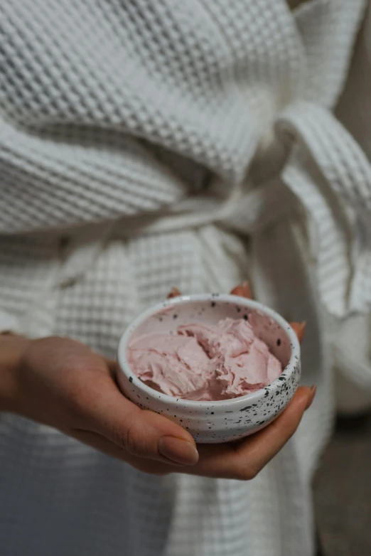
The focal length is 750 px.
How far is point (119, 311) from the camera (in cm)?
51.6
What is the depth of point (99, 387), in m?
0.399
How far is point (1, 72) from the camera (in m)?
0.462
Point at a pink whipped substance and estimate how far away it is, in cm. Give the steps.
Position in the image: (205, 361)
Edge pixels: (129, 360), (280, 362)
Size in the image = sqrt((280 - 129)^2 + (362 - 360)^2) = 151 px
Real size ≈ 7.8 cm
Depth = focal length * real size / size in the image = 750 * 7.8 / 151 = 38.7 cm
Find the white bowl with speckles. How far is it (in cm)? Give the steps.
Position in the image: (222, 410)
Edge pixels: (119, 346), (296, 386)
Size in the image = sqrt((296 - 119)^2 + (386 - 346)^2) = 181 px
Real size ≈ 9.1 cm
Depth = focal length * real size / size in the image = 750 * 9.1 / 181 = 37.7 cm
